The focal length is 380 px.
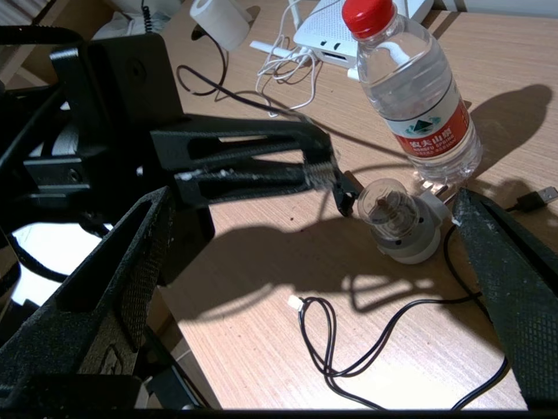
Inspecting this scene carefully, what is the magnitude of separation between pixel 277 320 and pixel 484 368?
8.36 inches

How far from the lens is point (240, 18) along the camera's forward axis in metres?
0.770

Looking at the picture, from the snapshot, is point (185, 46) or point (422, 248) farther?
point (185, 46)

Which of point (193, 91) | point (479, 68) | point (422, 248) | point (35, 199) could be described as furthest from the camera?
point (193, 91)

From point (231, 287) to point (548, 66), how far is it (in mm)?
427

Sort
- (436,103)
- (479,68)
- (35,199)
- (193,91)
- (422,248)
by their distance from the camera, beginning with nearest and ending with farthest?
1. (35,199)
2. (436,103)
3. (422,248)
4. (479,68)
5. (193,91)

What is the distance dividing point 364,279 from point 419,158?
13.2 centimetres

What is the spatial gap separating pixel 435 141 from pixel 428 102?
0.044m

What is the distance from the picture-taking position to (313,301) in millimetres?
408

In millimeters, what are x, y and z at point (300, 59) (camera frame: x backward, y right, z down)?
(-607, 35, -244)

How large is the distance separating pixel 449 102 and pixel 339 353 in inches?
9.72

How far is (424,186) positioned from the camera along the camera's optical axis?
1.285 ft

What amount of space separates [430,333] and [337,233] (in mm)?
146

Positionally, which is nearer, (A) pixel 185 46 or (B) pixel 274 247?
(B) pixel 274 247

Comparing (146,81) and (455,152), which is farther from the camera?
(455,152)

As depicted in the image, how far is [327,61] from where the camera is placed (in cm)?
57.5

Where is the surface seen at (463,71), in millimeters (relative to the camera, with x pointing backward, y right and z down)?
(-420, 209, -157)

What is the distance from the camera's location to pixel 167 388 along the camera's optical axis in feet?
1.977

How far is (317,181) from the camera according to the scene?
0.447ft

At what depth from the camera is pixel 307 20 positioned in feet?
1.998

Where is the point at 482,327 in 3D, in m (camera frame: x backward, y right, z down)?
(-0.301, 0.166, 0.096)

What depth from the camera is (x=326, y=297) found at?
15.75 inches

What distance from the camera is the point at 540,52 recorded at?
0.372m
